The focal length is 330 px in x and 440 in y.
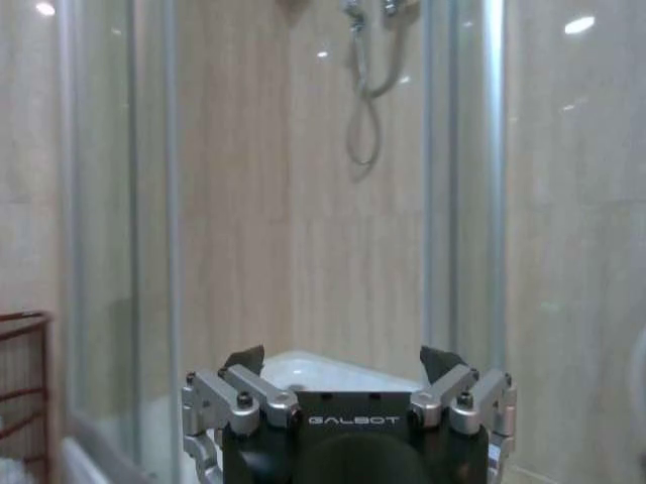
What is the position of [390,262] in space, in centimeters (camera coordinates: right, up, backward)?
(21.1, -3.9, -109.7)

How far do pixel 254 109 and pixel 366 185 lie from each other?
465mm

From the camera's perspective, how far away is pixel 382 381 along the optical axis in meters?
1.10

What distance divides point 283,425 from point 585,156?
3.191ft

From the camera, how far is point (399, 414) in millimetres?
135

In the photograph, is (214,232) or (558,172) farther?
(214,232)

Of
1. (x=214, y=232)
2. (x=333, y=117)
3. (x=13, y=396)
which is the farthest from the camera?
(x=333, y=117)

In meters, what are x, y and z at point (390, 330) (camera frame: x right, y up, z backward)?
(0.209, -0.207, -1.084)

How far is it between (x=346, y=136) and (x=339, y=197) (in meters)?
0.17

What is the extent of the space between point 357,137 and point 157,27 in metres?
0.70

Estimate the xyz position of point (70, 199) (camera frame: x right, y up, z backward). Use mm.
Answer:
(-687, 95, -864)

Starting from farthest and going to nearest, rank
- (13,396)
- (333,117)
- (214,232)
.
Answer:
(333,117) → (214,232) → (13,396)

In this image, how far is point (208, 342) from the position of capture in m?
1.05

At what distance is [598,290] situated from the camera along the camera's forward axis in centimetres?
79.1

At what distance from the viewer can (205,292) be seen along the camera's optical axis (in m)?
1.06

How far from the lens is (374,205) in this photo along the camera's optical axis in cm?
113.5

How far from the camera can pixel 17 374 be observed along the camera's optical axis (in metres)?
0.78

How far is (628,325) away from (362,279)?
0.70m

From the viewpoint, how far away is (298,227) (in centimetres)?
133.1

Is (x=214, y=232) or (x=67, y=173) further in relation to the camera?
(x=214, y=232)

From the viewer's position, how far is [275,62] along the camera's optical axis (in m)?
1.28

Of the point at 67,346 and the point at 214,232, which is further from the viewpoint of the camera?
the point at 214,232

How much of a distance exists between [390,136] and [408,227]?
241 millimetres
